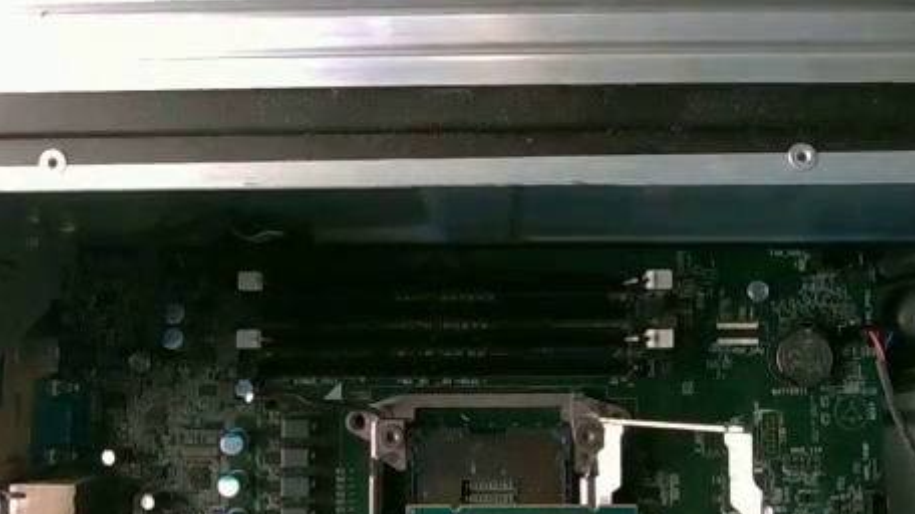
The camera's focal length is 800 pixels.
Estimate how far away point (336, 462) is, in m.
0.288
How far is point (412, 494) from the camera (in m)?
0.284
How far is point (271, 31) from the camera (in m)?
0.318
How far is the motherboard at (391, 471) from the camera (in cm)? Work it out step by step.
Actual size ≈ 28.3 cm
Endpoints: (71, 486), (879, 450)
Size in the image = √((879 − 71)² + (486 − 450)²) = 809 px
Depth = focal length × actual size ÷ size in the image = 800 × 28.3 ÷ 809 = 28.0 cm
